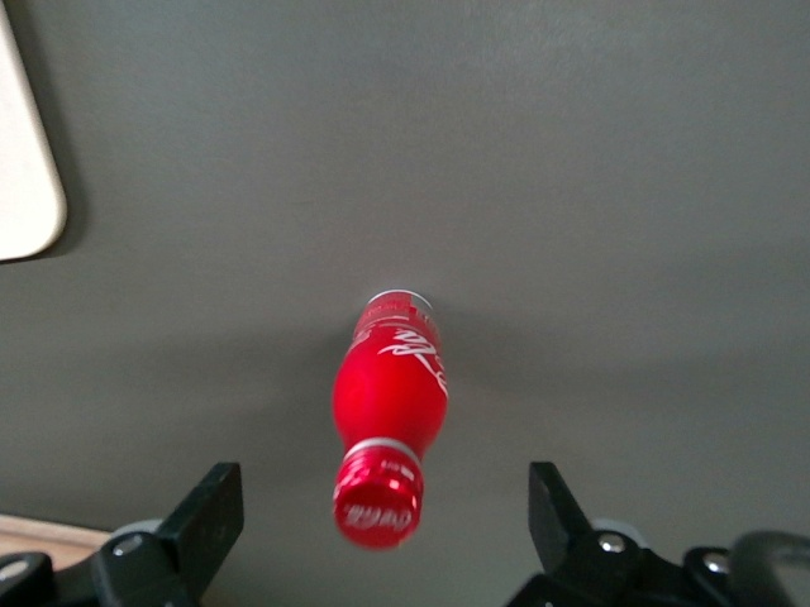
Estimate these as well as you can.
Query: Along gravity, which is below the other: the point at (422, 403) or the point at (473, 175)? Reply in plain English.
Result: It's the point at (473, 175).
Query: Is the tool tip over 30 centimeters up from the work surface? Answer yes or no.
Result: no
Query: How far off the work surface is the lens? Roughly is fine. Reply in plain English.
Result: It's 30 centimeters up.
